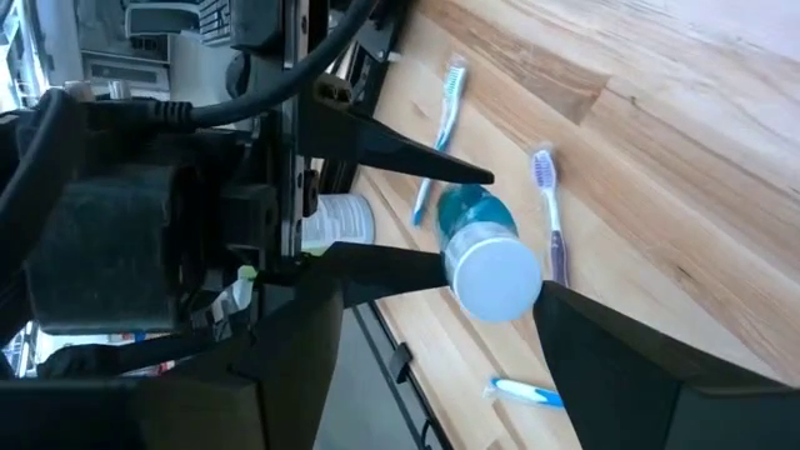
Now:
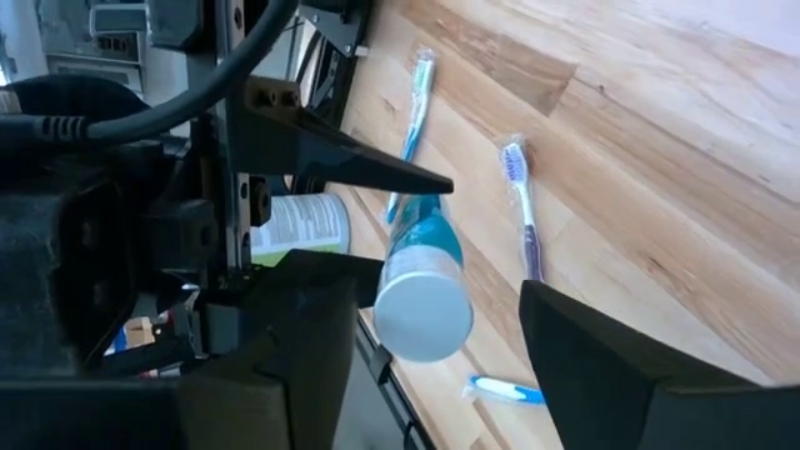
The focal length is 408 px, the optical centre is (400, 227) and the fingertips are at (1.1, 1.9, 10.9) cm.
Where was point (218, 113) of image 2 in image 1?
[283, 107]
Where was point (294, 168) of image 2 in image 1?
[354, 153]
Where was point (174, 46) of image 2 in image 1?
[252, 47]
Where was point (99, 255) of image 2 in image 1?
[182, 229]
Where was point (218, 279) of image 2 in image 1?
[273, 262]
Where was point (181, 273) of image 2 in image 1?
[246, 250]
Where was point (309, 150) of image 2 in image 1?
[366, 138]
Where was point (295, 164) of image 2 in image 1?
[355, 150]
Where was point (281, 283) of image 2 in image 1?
[330, 269]
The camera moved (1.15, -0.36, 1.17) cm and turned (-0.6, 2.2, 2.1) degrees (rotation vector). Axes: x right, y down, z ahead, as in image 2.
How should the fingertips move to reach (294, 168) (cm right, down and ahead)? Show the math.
In image 1: (354, 153)
Lens distortion: small
Without the rotation = (354, 153) rotated by (0.6, -2.2, -2.1) degrees = (335, 150)
Parallax in x = 335 - 294 = 41 px
Pixels from centre = 335 - 400 = -65 px
Depth = (focal length * move right - pixels from centre * move ahead) / parallax = (408 * 1.15 - (-65) * 1.17) / 41 = (469.2 - (-76.05)) / 41 = 545.25 / 41 = 13.3 cm
Right of the camera = (x - centre x) * depth / focal length = (294 - 400) * 13.3 / 408 = -3.5 cm
Down from the camera = (y - centre y) * depth / focal length = (168 - 227) * 13.3 / 408 = -1.9 cm
Offset = (right, down, depth) - fingertips = (-3.5, -1.9, 13.3) - (1.1, 1.9, 10.9) = (-4.6, -3.8, 2.4) cm
Would the fingertips close on that exact spot? no
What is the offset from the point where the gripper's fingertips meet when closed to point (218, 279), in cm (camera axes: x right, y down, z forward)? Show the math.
In image 1: (273, 262)
Lens distortion: small
Without the rotation = (273, 262) rotated by (0.6, -2.2, -2.1) degrees = (257, 263)
Parallax in x = 257 - 218 = 39 px
Pixels from centre = 257 - 400 = -143 px
Depth = (focal length * move right - pixels from centre * move ahead) / parallax = (408 * 1.15 - (-143) * 1.17) / 39 = (469.2 - (-167.31)) / 39 = 636.51 / 39 = 16.3 cm
Right of the camera = (x - centre x) * depth / focal length = (218 - 400) * 16.3 / 408 = -7.3 cm
Down from the camera = (y - centre y) * depth / focal length = (279 - 227) * 16.3 / 408 = 2.1 cm
Offset = (right, down, depth) - fingertips = (-7.3, 2.1, 16.3) - (1.1, 1.9, 10.9) = (-8.4, 0.2, 5.4) cm
Would the fingertips close on that exact spot? no
